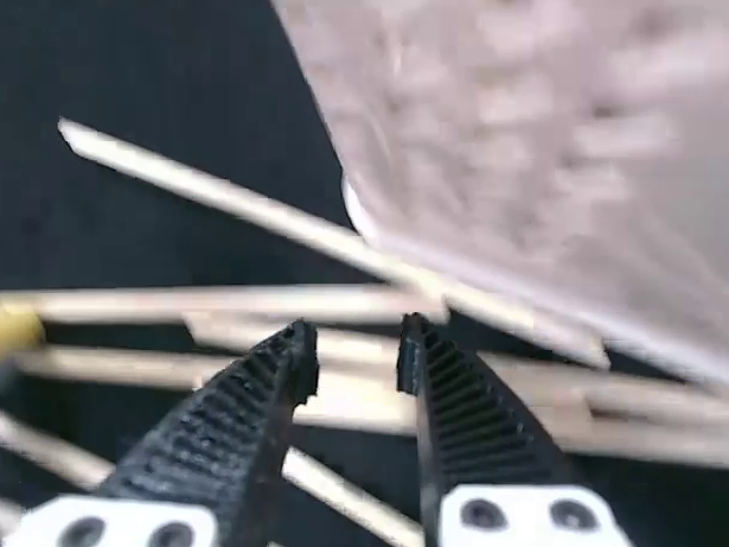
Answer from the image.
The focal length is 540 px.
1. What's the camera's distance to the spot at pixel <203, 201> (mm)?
183 mm
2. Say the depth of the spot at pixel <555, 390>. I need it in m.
0.157 m
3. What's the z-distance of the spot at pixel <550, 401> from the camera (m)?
0.157 m
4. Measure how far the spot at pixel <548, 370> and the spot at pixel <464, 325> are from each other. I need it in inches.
1.1 in
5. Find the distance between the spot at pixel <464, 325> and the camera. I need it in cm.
16.5 cm
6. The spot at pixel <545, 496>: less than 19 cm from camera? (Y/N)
Y
